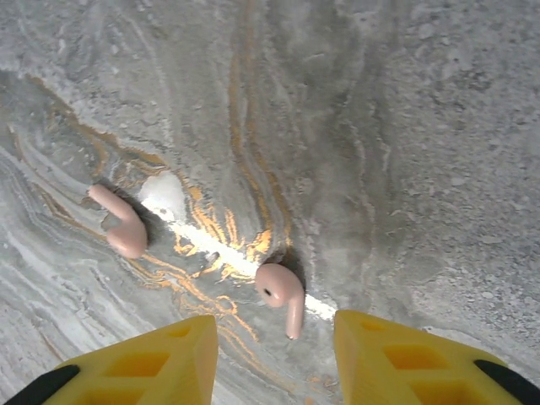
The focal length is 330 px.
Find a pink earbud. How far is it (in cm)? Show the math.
Location: (281, 291)
Endpoints: (271, 306), (302, 286)
Size in pixels = √((302 - 271)² + (306 - 286)²) = 37 px
Real size ≈ 1.4 cm
Distance from the camera = focal length × real size / size in pixels = 330 × 1.4 / 37 = 12.5 cm
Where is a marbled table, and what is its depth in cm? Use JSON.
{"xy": [422, 126], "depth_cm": 10.1}
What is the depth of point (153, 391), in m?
0.06
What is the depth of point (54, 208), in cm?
14.0
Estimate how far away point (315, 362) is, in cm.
13.5
